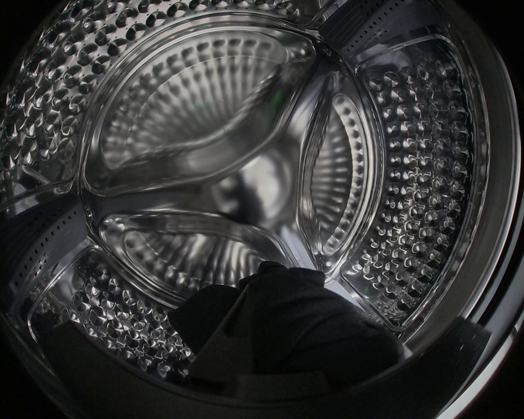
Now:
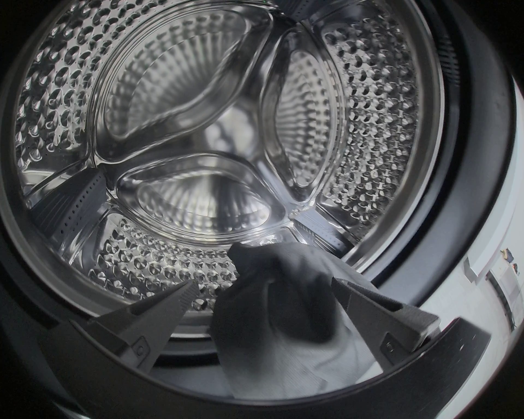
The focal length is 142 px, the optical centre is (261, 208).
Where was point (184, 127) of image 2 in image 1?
[196, 170]
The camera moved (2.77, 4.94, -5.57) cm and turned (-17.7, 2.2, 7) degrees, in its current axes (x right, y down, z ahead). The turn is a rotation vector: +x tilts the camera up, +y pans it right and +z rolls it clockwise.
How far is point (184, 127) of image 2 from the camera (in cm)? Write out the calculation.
Match in image 1: (196, 170)
Lens distortion: too large to triangulate
Depth by eye ≈ 18.1 cm
